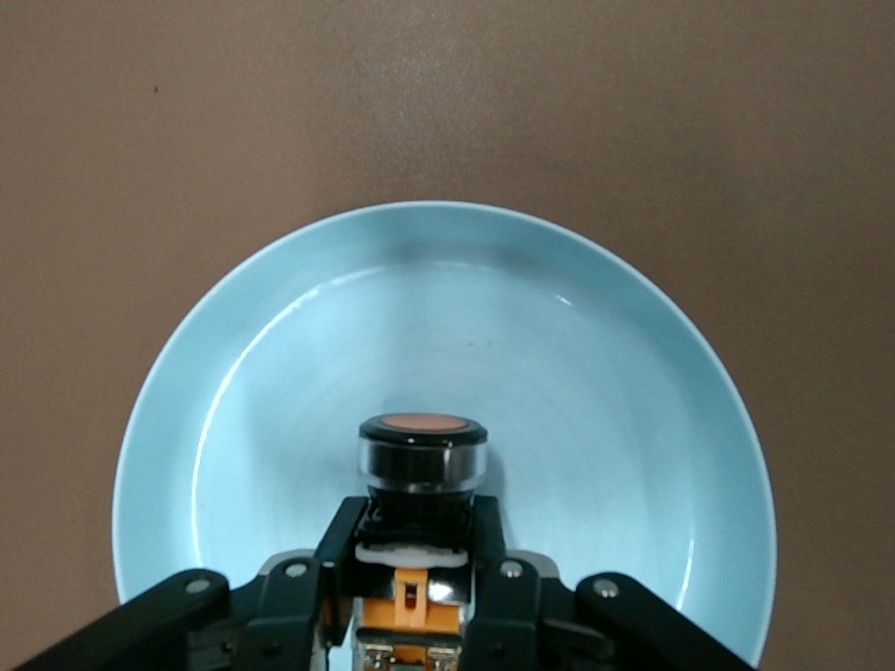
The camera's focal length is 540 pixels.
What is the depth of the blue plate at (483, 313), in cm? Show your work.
Physical size ≈ 17.5 cm
Edges: (144, 386), (760, 448)
Size in the image = √((760 - 144)² + (448 - 386)²) = 619 px
Depth = focal length · physical size / size in the image = 540 · 17.5 / 619 = 15.3 cm
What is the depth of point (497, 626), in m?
0.091
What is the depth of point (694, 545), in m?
0.153
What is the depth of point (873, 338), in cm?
15.8
